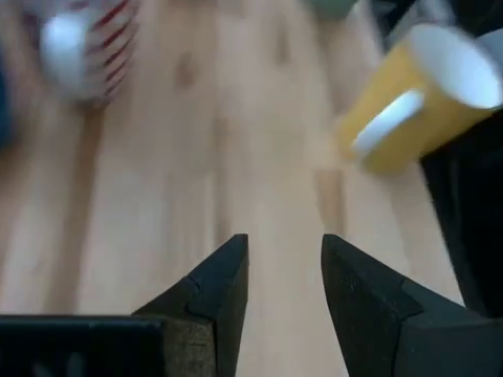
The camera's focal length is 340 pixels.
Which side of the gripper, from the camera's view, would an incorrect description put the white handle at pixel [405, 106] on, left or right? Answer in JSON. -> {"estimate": "left"}
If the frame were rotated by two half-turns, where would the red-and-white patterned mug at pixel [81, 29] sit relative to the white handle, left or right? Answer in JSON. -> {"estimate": "left"}
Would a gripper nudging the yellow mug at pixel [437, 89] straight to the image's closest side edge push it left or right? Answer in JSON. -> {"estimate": "right"}
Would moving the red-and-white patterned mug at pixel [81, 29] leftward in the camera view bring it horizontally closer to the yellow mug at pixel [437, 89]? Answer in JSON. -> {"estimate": "no"}
